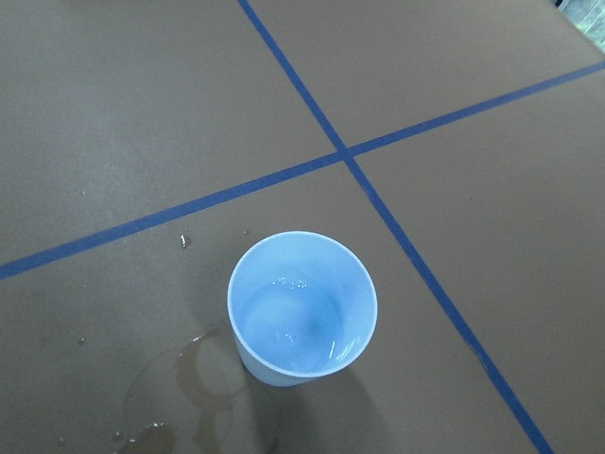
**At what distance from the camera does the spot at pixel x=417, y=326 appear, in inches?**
About 12.7 in.

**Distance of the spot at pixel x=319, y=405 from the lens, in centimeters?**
It's roughly 28.0 cm from the lens.

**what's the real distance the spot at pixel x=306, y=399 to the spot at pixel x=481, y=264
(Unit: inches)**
My estimate is 7.4 in.

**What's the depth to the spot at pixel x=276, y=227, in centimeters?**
Looks like 34.4 cm.

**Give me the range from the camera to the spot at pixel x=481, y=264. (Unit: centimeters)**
The depth is 36.4 cm.

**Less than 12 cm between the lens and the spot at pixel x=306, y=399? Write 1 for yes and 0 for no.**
0

